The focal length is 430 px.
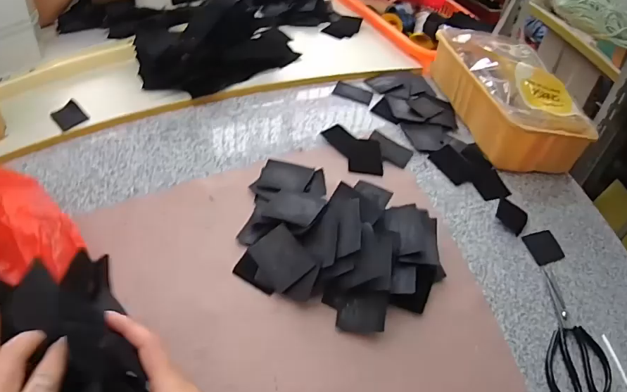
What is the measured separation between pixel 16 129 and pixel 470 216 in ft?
2.349

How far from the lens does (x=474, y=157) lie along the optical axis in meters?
0.669

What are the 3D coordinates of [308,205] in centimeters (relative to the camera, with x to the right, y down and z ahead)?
(-0.6, 1.1, 49.7)

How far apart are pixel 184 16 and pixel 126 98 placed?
27.1 centimetres

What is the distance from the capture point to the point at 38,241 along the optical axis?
36.6cm

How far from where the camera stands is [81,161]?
0.565 meters

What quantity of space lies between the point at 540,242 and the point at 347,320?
347mm

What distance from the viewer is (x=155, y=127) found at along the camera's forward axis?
2.064ft

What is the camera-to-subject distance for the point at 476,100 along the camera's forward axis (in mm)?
673

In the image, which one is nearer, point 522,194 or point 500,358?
point 500,358

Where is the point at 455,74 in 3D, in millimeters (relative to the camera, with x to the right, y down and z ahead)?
(252, -224, 723)

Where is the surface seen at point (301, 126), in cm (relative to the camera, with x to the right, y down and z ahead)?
(-1.7, -10.7, 66.1)

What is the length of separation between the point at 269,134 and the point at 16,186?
1.182ft

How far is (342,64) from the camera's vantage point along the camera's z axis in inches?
30.95

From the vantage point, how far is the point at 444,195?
0.608 metres

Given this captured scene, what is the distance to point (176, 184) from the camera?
0.553 m

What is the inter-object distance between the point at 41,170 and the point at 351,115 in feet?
1.593

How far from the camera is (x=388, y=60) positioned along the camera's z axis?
0.827 m

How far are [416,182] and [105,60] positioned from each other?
566mm
